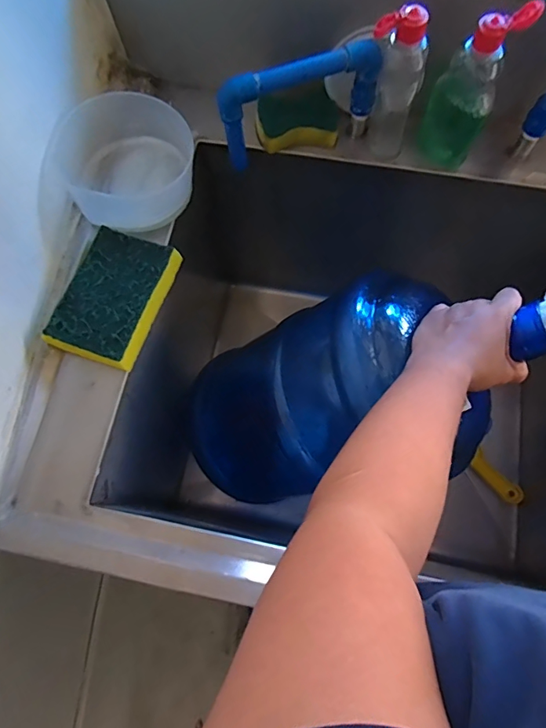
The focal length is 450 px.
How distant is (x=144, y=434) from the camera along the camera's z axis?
56.8 cm

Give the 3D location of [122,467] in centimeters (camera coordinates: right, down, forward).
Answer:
(-17.0, 11.6, 50.2)

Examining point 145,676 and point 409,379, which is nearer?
point 409,379

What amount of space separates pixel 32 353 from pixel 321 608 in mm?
415

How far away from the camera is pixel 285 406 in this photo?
52.6 centimetres

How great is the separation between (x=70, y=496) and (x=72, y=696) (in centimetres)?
44.6

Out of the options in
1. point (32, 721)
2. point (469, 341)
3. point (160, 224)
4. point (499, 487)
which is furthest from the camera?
point (499, 487)

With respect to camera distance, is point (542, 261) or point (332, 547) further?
point (542, 261)

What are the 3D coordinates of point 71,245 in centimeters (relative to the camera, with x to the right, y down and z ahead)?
(-23.5, -13.8, 52.0)

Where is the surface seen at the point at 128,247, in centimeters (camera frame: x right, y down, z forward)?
(-16.0, -12.9, 49.6)

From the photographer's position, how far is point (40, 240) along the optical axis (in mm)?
475

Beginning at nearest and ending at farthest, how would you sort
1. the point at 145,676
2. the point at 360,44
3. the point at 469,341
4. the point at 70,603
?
1. the point at 469,341
2. the point at 360,44
3. the point at 70,603
4. the point at 145,676

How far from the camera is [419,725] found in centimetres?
14.6

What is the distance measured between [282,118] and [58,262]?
0.32m

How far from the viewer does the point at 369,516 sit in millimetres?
237

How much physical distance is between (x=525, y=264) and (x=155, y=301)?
591 mm

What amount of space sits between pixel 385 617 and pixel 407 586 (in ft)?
0.14

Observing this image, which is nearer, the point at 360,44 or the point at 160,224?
the point at 360,44

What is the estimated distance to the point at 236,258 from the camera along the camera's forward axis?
83.5cm

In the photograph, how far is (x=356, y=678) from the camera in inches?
6.02

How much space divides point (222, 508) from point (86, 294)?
447 millimetres

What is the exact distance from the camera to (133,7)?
1.695ft

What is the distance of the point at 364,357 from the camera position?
0.45 m
